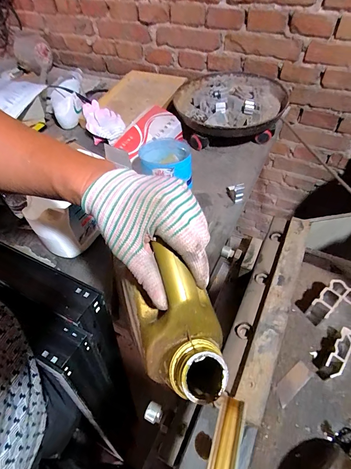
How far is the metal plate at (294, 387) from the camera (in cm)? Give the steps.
Endpoints: (308, 366), (278, 399)
True size ≈ 4.6 cm
Apparent size = sqrt((308 - 278)^2 + (399 - 366)^2) = 45 px
Focal length ≈ 270 px
Distance = focal length * true size / apparent size = 270 * 4.6 / 45 = 27.6 cm
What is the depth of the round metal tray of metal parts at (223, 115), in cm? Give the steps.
Endpoints: (174, 110), (288, 99)
True size ≈ 35.6 cm
Apparent size = sqrt((288 - 174)^2 + (110 - 99)^2) = 115 px
Distance = focal length * true size / apparent size = 270 * 35.6 / 115 = 83.6 cm
